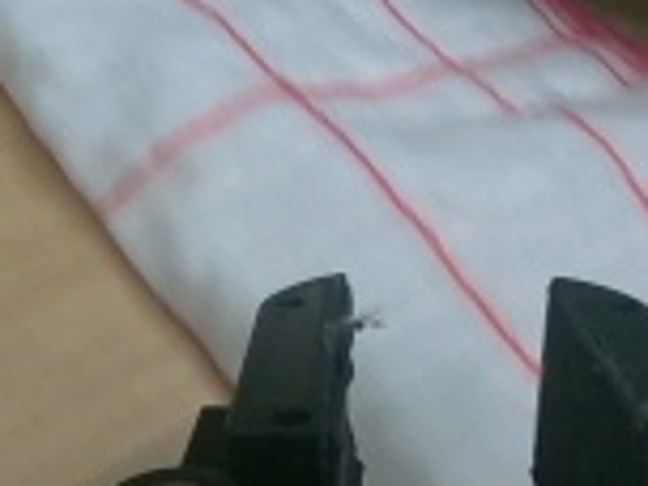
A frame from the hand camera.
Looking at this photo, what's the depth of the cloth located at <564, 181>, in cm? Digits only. 18.7
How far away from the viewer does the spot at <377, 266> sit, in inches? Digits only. 6.5
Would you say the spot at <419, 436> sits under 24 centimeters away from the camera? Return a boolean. True
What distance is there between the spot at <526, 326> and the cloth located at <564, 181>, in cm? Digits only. 3.7
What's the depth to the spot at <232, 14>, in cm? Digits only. 19.9
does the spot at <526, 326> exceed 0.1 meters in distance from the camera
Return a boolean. True
